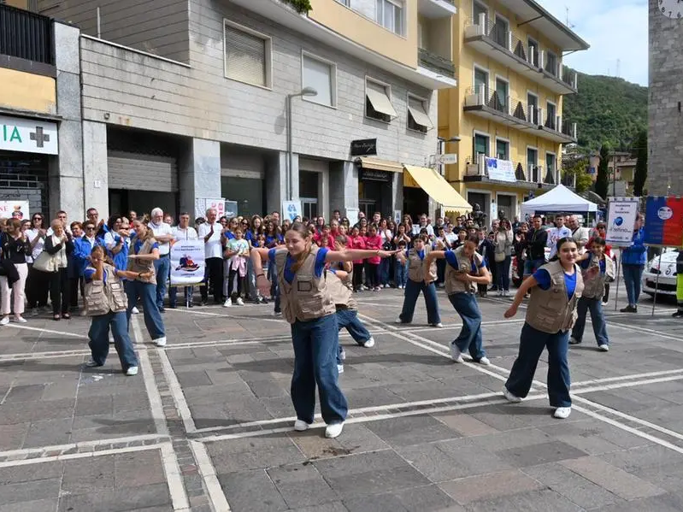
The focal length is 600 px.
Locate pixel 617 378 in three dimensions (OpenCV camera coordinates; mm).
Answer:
(3156, 1397, 6823)

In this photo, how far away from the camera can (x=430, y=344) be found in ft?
27.8

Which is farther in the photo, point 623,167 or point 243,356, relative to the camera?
point 623,167

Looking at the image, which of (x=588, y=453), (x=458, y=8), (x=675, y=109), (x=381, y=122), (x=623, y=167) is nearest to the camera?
(x=588, y=453)

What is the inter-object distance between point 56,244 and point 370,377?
6365 millimetres

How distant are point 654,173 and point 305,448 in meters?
39.3

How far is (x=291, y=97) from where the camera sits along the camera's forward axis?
1817cm

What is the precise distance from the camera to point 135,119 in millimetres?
14202

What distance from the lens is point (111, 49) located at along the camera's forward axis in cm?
1366

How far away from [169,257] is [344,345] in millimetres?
4747

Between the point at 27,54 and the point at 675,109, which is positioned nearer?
the point at 27,54

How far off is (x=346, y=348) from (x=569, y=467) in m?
4.19

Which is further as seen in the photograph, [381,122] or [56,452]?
[381,122]

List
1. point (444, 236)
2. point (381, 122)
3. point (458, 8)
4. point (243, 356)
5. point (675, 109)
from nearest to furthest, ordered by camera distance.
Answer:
point (243, 356), point (444, 236), point (381, 122), point (458, 8), point (675, 109)

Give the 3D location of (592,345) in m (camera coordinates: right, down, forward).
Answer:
(3.61, 1.29, 8.58)

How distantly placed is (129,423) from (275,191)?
13704 mm

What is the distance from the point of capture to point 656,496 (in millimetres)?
3850

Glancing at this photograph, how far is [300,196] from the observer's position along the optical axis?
20201 millimetres

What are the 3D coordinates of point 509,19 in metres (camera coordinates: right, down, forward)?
(9.05, -12.79, 32.29)

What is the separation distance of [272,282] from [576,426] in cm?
847

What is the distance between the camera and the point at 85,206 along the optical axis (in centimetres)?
1326

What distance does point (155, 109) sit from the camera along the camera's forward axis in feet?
48.0

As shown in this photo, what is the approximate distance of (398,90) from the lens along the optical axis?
76.4 feet
